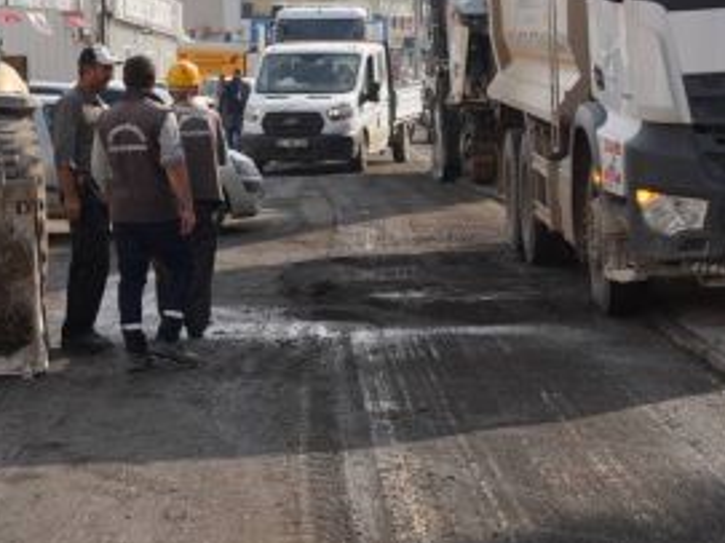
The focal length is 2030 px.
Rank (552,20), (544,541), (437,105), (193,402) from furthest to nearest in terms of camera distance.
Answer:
(437,105) → (552,20) → (193,402) → (544,541)

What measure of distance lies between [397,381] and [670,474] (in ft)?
9.74

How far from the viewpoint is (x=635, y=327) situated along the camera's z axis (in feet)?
44.7

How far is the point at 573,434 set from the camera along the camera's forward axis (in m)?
9.70

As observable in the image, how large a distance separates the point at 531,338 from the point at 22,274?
3.39 metres

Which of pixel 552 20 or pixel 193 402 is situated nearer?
pixel 193 402

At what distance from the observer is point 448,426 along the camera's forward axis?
10.00 m

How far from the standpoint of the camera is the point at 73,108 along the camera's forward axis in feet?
43.1

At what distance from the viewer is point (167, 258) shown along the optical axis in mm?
12470

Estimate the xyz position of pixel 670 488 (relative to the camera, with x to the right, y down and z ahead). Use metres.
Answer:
(1.28, 0.90, 8.44)

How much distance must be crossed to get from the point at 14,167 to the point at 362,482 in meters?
4.90

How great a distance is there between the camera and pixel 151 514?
8248 mm

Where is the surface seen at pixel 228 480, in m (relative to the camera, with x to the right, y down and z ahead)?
(-0.58, 0.90, 8.88)

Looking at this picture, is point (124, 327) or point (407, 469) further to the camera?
point (124, 327)

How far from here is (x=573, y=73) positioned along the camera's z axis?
50.2 ft

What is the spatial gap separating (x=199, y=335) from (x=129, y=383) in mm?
1415

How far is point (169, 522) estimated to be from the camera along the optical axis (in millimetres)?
8088

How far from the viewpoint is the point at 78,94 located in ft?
43.3

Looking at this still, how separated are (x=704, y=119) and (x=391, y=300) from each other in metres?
3.50

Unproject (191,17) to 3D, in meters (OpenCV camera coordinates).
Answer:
(-4.76, -7.08, 56.70)

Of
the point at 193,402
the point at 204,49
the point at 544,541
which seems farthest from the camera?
the point at 204,49

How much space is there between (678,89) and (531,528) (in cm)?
556
